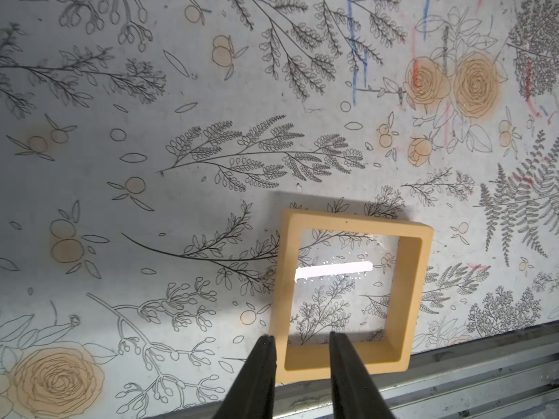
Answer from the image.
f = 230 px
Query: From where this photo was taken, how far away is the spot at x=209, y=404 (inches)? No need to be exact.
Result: approx. 6 inches
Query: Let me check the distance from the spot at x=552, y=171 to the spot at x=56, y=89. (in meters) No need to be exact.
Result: approx. 0.32 meters
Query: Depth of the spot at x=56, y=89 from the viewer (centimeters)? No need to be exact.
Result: approx. 11 centimeters
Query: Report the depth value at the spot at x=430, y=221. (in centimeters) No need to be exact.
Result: approx. 15 centimeters
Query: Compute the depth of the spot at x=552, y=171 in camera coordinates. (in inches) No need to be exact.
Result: approx. 7 inches
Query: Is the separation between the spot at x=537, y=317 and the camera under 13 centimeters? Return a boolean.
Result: false
